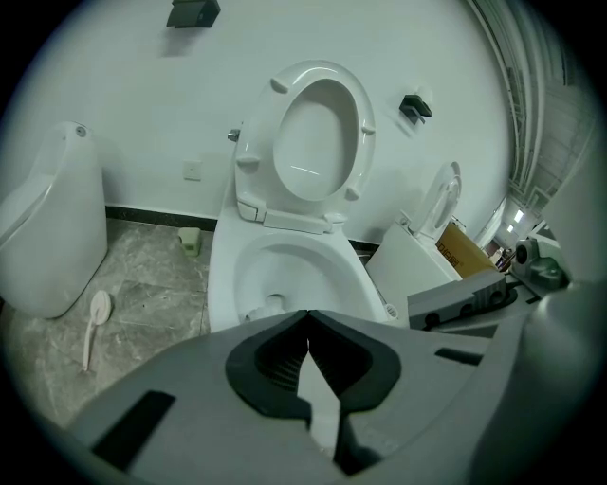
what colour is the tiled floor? mottled grey
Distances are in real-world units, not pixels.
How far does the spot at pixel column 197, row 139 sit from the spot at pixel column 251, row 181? 488 mm
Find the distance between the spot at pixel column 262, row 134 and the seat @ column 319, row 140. 163 mm
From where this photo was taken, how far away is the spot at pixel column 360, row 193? 400 mm
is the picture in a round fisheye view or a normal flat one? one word fisheye
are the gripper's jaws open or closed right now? they look almost closed, with the tips close together.
